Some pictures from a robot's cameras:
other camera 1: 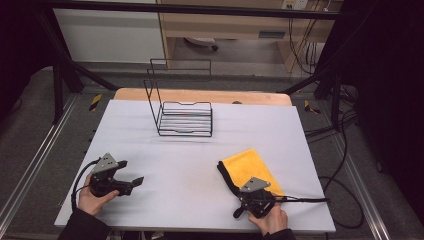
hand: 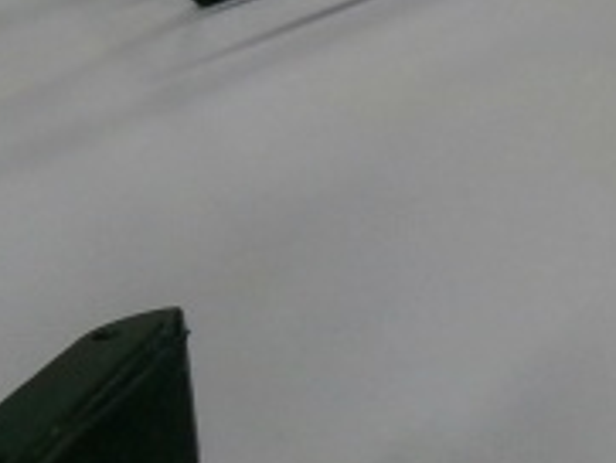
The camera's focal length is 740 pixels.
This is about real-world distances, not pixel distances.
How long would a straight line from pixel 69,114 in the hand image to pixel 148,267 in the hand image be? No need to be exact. ~6 centimetres
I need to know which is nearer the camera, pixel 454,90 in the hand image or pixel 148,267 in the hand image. Pixel 148,267 in the hand image
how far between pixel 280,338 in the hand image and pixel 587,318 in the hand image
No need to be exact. ~7 centimetres
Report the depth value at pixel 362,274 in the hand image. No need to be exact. ~18 centimetres
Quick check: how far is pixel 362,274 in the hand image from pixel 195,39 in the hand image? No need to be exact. ~10 centimetres
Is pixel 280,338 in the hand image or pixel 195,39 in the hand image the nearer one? Pixel 280,338 in the hand image
